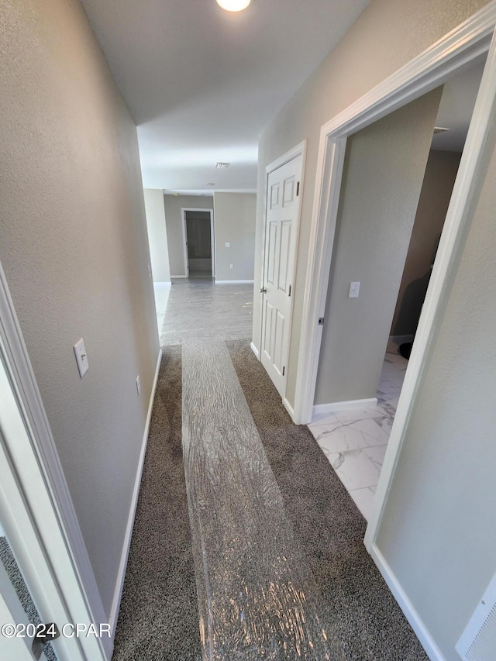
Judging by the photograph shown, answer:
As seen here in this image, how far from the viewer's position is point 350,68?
4.20ft

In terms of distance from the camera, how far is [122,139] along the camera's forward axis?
1.87 meters

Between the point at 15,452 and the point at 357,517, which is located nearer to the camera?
the point at 15,452

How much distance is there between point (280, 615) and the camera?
1.11 m

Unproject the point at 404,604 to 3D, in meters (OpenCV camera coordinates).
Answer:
(0.65, 1.13, 1.11)

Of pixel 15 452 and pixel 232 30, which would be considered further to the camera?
pixel 232 30

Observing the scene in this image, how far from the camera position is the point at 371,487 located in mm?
1674

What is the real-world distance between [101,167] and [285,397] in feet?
6.82

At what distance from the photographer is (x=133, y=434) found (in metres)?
1.67

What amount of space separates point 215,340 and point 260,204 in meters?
1.89

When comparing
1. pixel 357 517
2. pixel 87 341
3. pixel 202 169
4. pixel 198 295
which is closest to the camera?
pixel 87 341

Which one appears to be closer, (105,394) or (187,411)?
(105,394)

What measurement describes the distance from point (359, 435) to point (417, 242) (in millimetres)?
2753

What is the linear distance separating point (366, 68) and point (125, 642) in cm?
255

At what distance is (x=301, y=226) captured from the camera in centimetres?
192

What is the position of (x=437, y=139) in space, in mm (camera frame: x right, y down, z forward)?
(1912, -1932, 2705)

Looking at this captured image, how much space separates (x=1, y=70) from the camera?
1.97 feet

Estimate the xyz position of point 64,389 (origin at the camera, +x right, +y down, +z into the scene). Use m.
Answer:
(-0.56, 0.18, 0.82)

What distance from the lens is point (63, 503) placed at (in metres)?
0.74

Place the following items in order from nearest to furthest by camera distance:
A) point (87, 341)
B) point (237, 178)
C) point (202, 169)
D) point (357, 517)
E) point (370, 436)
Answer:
point (87, 341) → point (357, 517) → point (370, 436) → point (202, 169) → point (237, 178)

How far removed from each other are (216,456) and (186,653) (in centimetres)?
93

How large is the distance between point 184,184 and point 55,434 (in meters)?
6.10

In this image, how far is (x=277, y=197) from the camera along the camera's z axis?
235 cm
